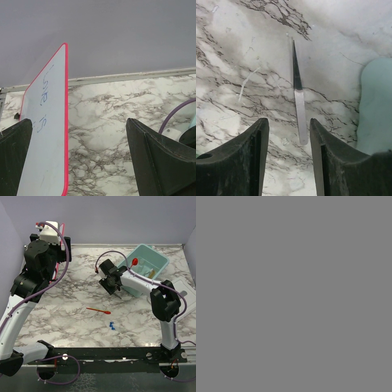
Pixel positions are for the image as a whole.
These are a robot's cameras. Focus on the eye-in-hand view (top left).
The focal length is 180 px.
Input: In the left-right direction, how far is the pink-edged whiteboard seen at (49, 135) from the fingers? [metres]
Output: Roughly 0.080m to the left.
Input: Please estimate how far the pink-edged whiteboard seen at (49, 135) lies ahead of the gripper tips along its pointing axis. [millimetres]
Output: Roughly 114mm.
